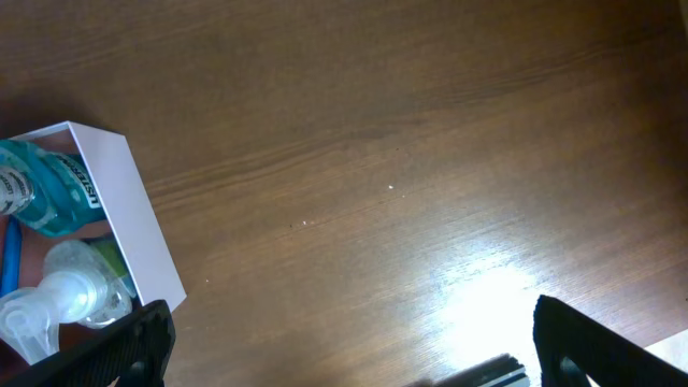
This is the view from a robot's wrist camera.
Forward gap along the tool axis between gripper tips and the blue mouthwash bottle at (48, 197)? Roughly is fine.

0.15 m

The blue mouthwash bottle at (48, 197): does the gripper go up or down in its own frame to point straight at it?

down

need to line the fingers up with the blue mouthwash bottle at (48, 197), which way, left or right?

left

